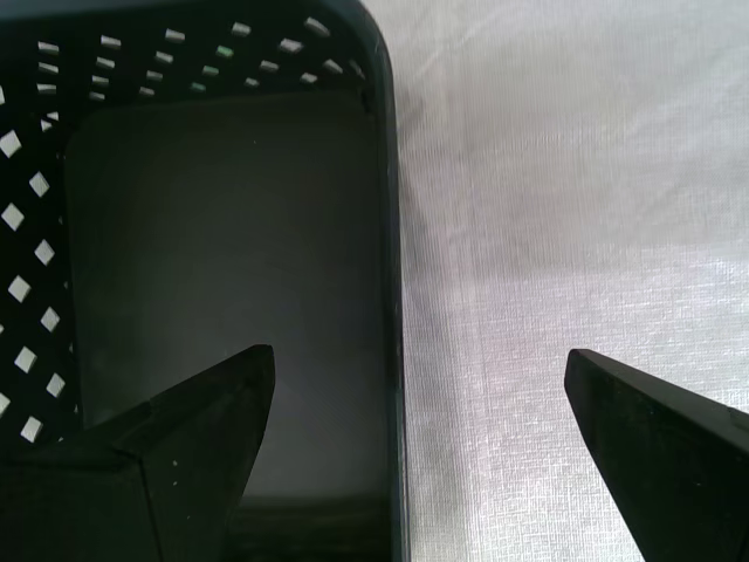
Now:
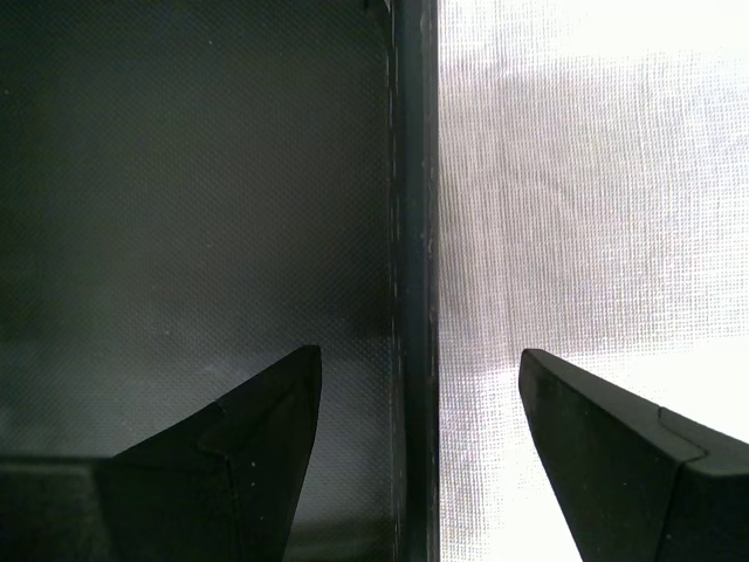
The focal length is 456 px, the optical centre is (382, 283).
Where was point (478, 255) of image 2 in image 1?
[455, 294]
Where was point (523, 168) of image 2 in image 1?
[489, 227]
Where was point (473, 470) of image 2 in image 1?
[455, 458]
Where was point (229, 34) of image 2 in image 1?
[268, 134]
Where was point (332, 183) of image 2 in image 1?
[345, 241]
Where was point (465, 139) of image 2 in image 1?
[443, 207]
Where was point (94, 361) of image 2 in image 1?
[172, 374]
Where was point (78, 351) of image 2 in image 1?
[161, 367]
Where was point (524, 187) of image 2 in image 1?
[490, 242]
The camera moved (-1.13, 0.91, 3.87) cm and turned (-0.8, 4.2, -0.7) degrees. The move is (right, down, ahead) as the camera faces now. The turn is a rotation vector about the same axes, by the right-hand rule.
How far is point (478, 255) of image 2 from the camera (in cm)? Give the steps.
Same point in image 1: (455, 294)
Lens distortion: small
With the camera's turn undone = (455, 294) rotated by (0.8, -4.2, 0.7) degrees = (421, 288)
Shift in x = 421 - 478 = -57 px
Pixels from centre = 421 - 382 = 39 px
Depth = (focal length * move right - pixels from centre * move ahead) / shift = (456 * (-1.13) - 39 * 3.87) / (-57) = (-515.28 - 150.93) / (-57) = -666.21 / (-57) = 11.7 cm
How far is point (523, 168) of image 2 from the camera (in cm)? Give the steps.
Same point in image 1: (489, 227)
Lens distortion: small
With the camera's turn undone = (489, 227) rotated by (0.8, -4.2, 0.7) degrees = (455, 222)
Shift in x = 455 - 523 = -68 px
Pixels from centre = 455 - 382 = 73 px
Depth = (focal length * move right - pixels from centre * move ahead) / shift = (456 * (-1.13) - 73 * 3.87) / (-68) = (-515.28 - 282.51) / (-68) = -797.79 / (-68) = 11.7 cm
